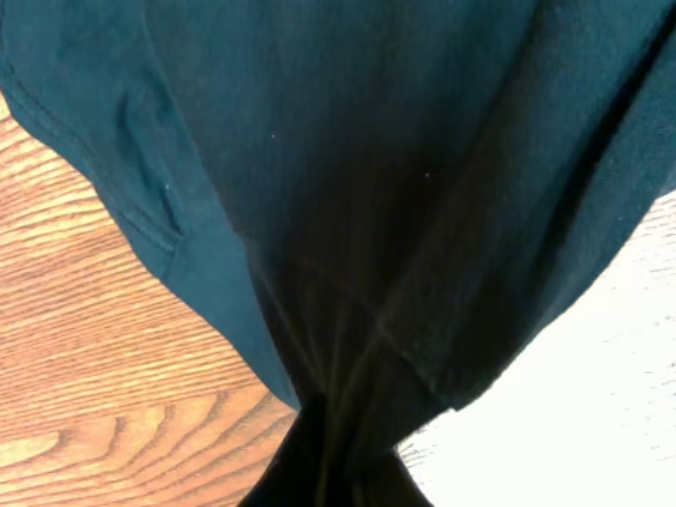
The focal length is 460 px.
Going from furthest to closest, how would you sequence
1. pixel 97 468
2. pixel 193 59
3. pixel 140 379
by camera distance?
pixel 97 468 > pixel 140 379 > pixel 193 59

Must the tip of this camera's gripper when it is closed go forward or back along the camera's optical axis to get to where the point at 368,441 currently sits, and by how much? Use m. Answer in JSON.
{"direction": "back", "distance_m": 0.025}

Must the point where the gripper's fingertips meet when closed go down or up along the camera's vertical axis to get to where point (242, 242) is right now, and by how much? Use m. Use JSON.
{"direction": "up", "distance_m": 0.038}

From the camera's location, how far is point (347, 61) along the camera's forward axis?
0.549 feet

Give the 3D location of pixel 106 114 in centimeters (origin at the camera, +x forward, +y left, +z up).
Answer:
(18.8, 9.5, 5.7)

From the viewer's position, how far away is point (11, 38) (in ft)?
0.60

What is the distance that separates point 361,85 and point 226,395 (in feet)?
0.51

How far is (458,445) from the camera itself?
0.21 meters

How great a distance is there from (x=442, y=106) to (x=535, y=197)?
4.8 centimetres

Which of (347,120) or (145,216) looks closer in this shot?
(347,120)

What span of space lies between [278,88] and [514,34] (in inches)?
3.40

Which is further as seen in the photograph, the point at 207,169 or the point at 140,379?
the point at 140,379

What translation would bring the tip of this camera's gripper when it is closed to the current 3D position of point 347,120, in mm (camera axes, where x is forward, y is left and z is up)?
(78, -4, 84)

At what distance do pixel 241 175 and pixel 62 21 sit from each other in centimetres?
9.1

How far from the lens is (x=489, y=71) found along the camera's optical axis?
0.528ft

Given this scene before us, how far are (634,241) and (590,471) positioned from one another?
111mm

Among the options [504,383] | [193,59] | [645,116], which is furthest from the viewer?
[504,383]

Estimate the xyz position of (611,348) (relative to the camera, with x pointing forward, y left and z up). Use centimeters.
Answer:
(18.7, -11.3, -3.9)

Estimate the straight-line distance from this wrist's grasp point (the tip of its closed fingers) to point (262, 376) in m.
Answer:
0.13

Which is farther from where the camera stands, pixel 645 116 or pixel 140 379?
pixel 140 379

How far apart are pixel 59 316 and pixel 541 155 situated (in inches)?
8.93

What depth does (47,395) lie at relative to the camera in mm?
241

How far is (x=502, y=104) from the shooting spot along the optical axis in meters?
0.16

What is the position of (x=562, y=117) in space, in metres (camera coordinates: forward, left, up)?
(0.158, -0.078, 0.047)

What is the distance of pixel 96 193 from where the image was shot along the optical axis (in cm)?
19.8

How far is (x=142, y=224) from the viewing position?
19.7cm

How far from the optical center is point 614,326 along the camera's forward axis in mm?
184
